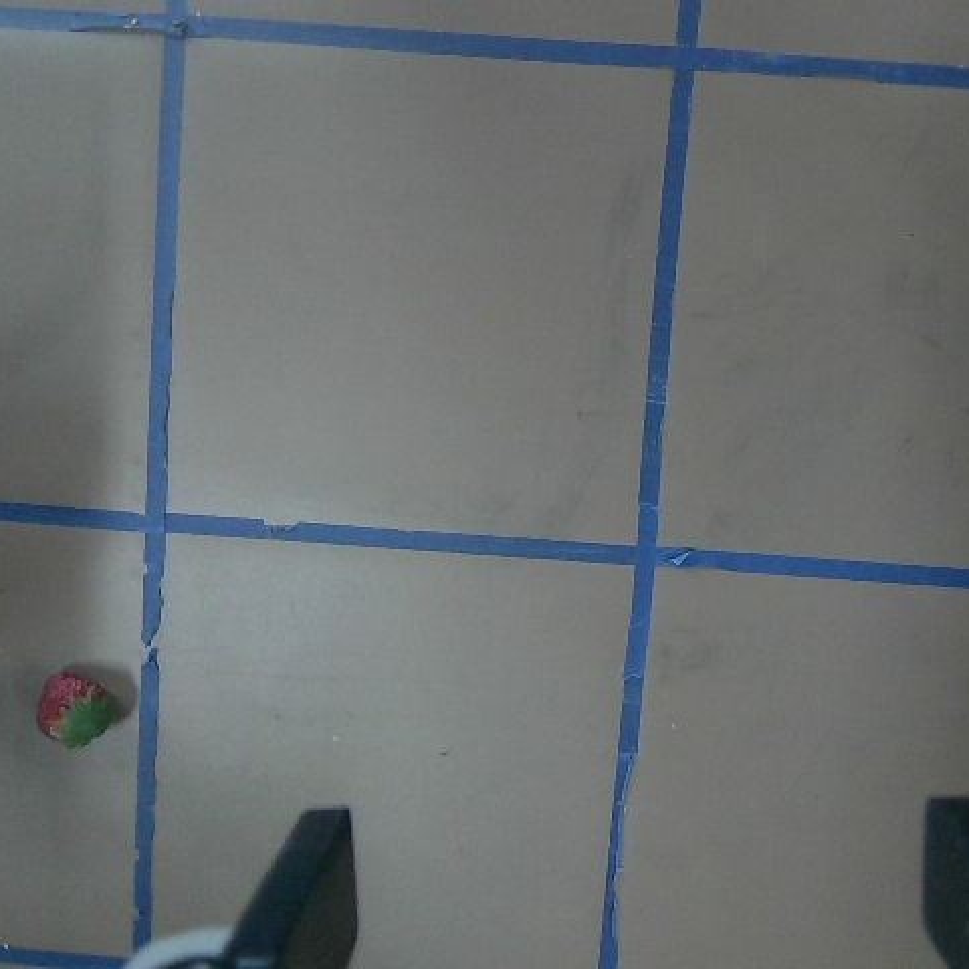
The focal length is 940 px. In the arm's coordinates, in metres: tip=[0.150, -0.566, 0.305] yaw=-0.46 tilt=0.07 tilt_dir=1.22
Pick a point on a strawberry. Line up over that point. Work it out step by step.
Strawberry: pixel (77, 707)
Spot straight below the gripper: (598, 582)
Error right in the image ≈ -0.253 m
Error up in the image ≈ -0.054 m
Image right, in the arm's axes = (cos(yaw), sin(yaw)) = (cos(-0.46), sin(-0.46)) = (0.896, -0.444)
Image up, in the arm's axes = (-sin(yaw), cos(yaw)) = (0.444, 0.896)
Move = error right × image right + error up × image up = -0.253 × (0.896, -0.444) + (-0.054) × (0.444, 0.896) = (-0.251, 0.064) m
Goal = tip + move = (0.150, -0.566) + (-0.251, 0.064) = (-0.101, -0.502) m
Distance to move = √((-0.251)² + 0.064²) = 0.259 m
Lined up already (within 0.02 m)? 0.259 ≥ 0.02, so no
